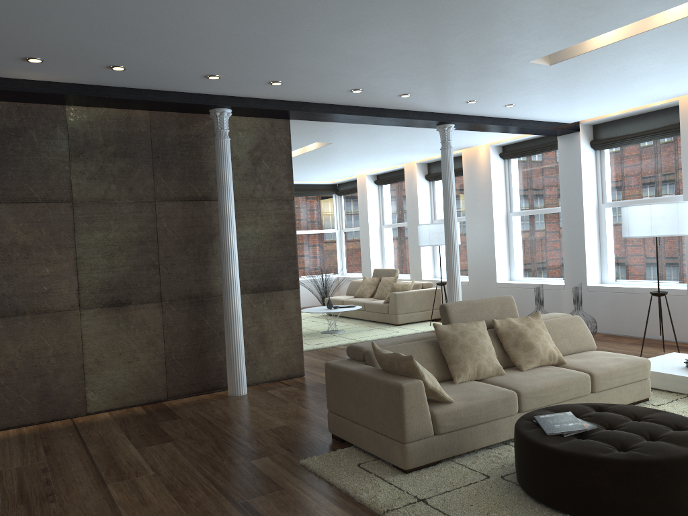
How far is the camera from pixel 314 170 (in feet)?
39.9

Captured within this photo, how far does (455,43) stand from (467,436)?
296cm

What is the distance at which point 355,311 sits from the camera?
1136cm

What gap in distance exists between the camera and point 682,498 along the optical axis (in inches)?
113

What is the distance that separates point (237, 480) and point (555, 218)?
719cm

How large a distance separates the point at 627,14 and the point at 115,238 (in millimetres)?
4737

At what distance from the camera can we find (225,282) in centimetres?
601

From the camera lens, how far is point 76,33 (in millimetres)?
4024

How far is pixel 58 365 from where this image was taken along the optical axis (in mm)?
5477

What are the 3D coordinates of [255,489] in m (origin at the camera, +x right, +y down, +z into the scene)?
(-0.54, 1.42, 3.66)

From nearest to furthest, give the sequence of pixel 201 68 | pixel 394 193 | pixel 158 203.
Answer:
1. pixel 201 68
2. pixel 158 203
3. pixel 394 193

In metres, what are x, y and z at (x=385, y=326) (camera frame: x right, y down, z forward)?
(0.71, 1.18, 10.27)

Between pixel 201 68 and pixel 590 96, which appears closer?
pixel 201 68

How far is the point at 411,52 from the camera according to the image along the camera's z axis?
15.9 ft

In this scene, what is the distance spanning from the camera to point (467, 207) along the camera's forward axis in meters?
10.6

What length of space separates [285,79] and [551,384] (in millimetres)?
3444

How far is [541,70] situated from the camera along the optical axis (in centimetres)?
559

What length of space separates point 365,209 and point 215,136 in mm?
7504

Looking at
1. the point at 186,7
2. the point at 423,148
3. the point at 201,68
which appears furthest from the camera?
the point at 423,148

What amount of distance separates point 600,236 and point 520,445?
6.21 m

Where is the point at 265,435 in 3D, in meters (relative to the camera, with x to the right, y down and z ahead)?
(-0.62, 1.40, 4.69)

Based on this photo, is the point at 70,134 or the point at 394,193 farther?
the point at 394,193

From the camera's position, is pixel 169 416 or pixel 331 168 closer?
pixel 169 416
